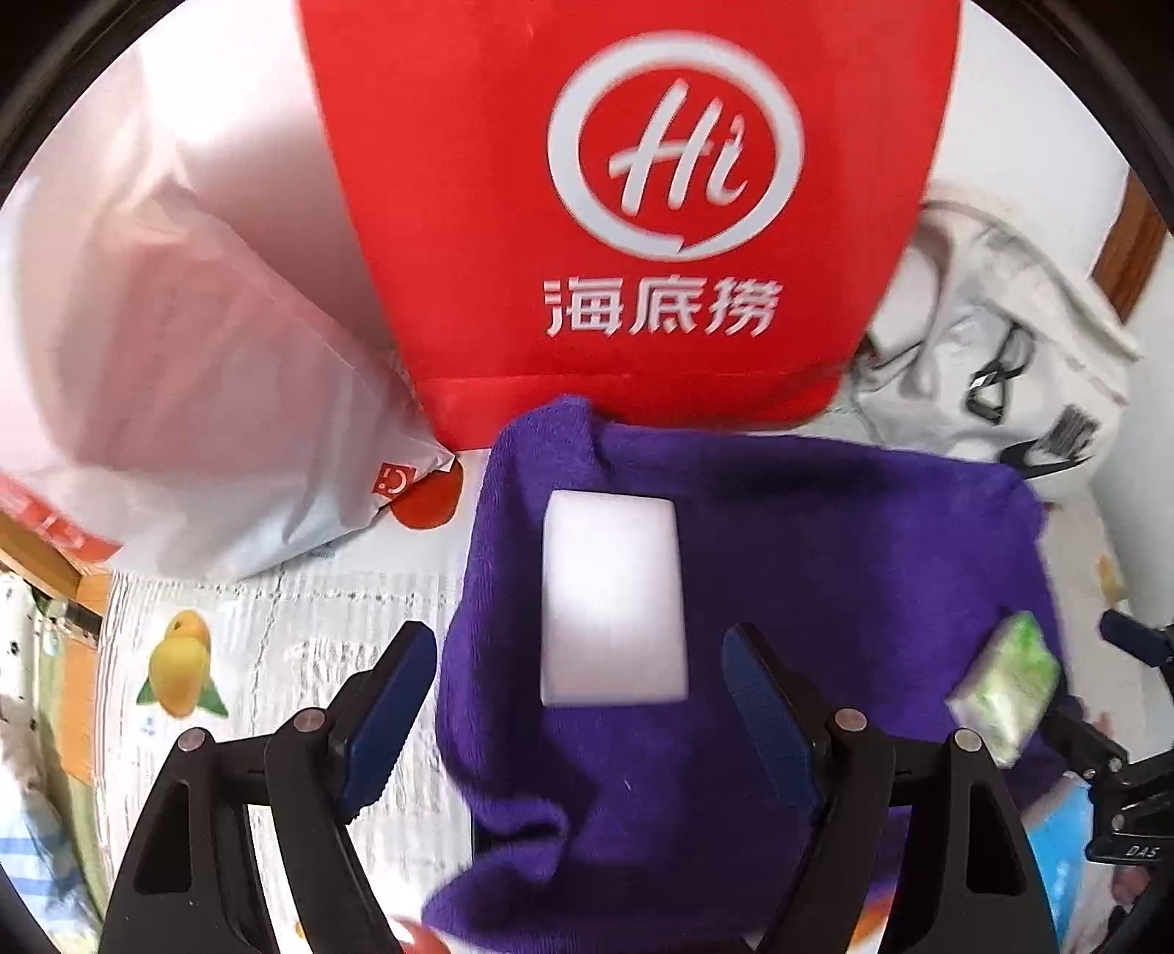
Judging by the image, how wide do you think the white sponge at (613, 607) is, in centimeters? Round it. 5 cm
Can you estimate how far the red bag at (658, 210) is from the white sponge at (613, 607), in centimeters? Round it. 14 cm
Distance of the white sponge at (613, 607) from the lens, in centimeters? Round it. 16 cm
